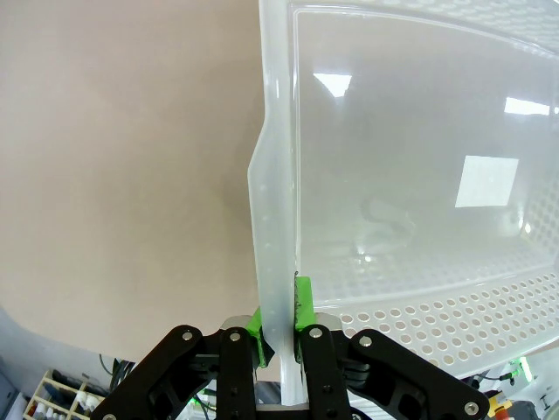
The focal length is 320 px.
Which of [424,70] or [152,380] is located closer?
[152,380]

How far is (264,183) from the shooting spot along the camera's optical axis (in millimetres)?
95

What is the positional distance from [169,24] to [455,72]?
0.173m

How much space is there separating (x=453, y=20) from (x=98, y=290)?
0.358 meters

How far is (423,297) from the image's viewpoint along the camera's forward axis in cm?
22.4

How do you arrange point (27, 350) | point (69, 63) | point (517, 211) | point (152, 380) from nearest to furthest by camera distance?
1. point (152, 380)
2. point (69, 63)
3. point (517, 211)
4. point (27, 350)

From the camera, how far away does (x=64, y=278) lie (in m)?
0.267

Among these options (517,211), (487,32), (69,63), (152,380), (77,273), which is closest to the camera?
(152,380)

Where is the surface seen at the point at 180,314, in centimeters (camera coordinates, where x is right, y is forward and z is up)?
(-9.2, 27.3, -9.3)

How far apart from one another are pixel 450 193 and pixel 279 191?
15.3 cm

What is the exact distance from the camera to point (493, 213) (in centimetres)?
20.3

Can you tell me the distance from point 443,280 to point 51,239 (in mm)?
348

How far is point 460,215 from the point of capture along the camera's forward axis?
0.667 feet

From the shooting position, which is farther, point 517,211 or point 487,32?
point 517,211

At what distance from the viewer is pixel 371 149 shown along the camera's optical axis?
181mm

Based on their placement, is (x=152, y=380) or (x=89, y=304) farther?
(x=89, y=304)

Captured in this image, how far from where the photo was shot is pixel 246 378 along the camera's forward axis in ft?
0.283

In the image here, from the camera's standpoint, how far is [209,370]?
0.333 feet

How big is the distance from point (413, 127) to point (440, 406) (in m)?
0.154

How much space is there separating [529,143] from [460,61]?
88 mm

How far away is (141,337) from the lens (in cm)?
29.9

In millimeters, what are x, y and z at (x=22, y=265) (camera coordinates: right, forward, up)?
(-286, 266, -57)

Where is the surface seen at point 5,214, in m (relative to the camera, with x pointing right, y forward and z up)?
(-0.276, 0.232, -0.001)
